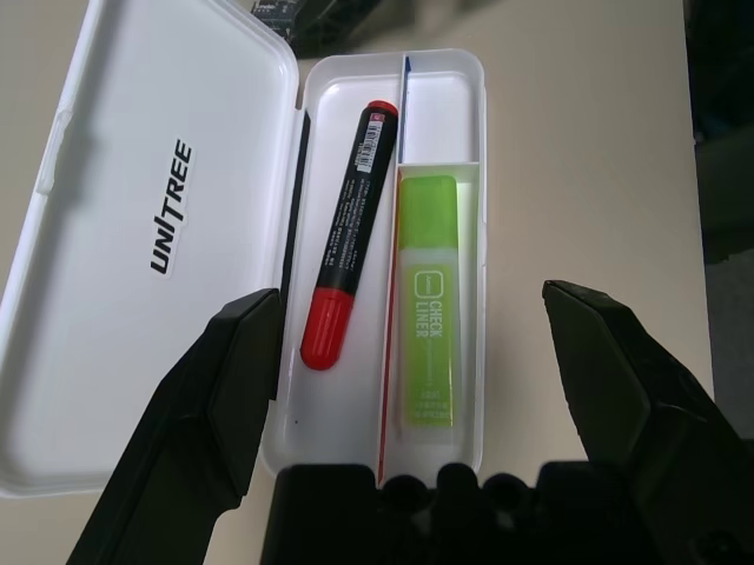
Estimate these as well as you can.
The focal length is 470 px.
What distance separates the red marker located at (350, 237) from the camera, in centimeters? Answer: Looks like 20.0 cm.
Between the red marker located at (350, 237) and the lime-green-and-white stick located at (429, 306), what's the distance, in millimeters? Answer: 45 mm or so.
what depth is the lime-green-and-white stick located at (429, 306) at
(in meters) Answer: Roughly 0.190 m from the viewpoint.
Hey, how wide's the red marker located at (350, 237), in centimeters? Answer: That'd be about 1.7 cm.
